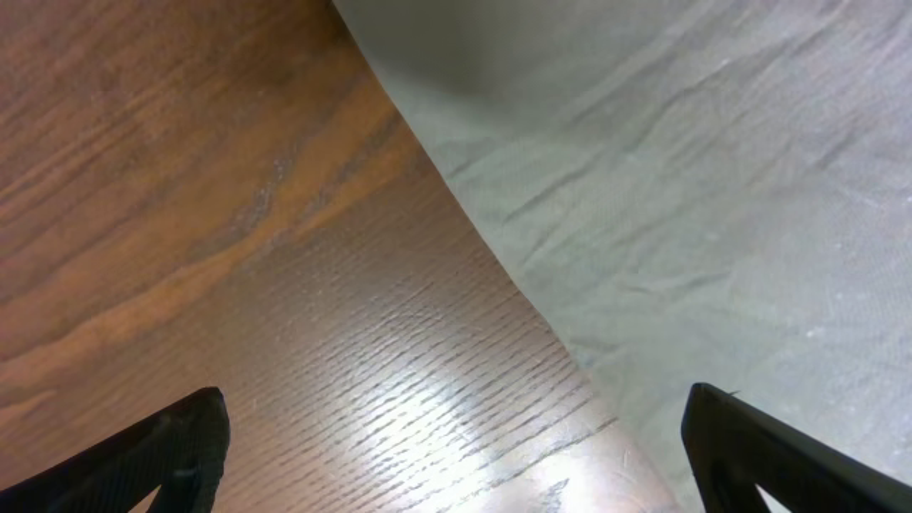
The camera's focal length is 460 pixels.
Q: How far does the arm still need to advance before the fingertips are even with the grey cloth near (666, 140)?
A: 12.3 cm
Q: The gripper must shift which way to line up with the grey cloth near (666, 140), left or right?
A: right
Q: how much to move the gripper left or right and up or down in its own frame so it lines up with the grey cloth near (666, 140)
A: 8.8 cm right, then 3.5 cm up
